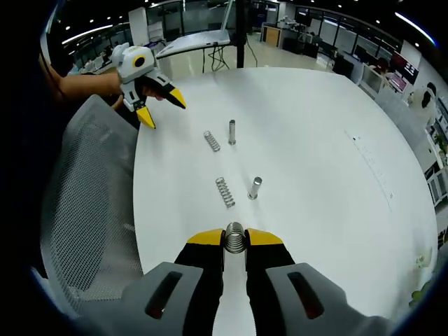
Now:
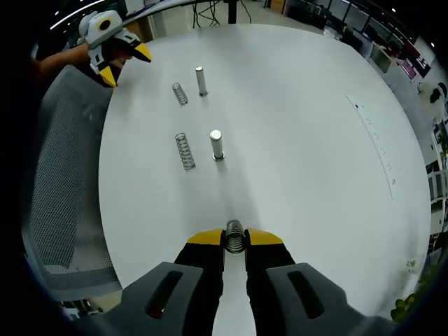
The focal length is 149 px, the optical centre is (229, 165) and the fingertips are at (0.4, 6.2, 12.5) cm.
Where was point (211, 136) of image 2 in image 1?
[254, 182]
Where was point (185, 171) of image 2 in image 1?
[227, 208]
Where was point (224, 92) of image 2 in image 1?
[246, 138]
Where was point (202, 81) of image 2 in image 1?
[233, 132]
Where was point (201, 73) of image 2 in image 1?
[233, 125]
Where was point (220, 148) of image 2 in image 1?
[256, 190]
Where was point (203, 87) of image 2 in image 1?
[233, 136]
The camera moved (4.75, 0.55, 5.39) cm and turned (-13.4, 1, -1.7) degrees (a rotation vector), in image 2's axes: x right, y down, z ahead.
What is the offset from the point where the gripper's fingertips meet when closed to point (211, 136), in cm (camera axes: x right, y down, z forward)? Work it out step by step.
Match in image 1: (254, 182)
Lens distortion: small
Without the rotation = (254, 182) rotated by (13.4, -1, 1.7) degrees = (251, 148)
Disparity in x = 251 - 211 = 40 px
Pixels from centre = 251 - 229 = 22 px
Depth = (focal length * move right - pixels from centre * move ahead) / disparity = (149 * 4.75 - 22 * 5.39) / 40 = (707.75 - 118.58) / 40 = 589.17 / 40 = 14.7 cm
Right of the camera: about -1.9 cm
Down from the camera: about -3.0 cm
From the fingertips = (right, down, depth) - fingertips = (-1.9, -3.0, 14.7) - (0.4, 6.2, 12.5) = (-2.3, -9.2, 2.2) cm
Is that point where the fingertips would close? no
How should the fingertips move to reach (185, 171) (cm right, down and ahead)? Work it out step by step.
Match in image 1: (227, 208)
Lens distortion: small
Without the rotation = (227, 208) rotated by (13.4, -1, 1.7) degrees = (224, 172)
Disparity in x = 224 - 185 = 39 px
Pixels from centre = 224 - 229 = -5 px
Depth = (focal length * move right - pixels from centre * move ahead) / disparity = (149 * 4.75 - (-5) * 5.39) / 39 = (707.75 - (-26.95)) / 39 = 734.7 / 39 = 18.8 cm
Right of the camera: about -5.7 cm
Down from the camera: about 0.7 cm
From the fingertips = (right, down, depth) - fingertips = (-5.7, 0.7, 18.8) - (0.4, 6.2, 12.5) = (-6.1, -5.5, 6.3) cm
Is that point where the fingertips would close? no
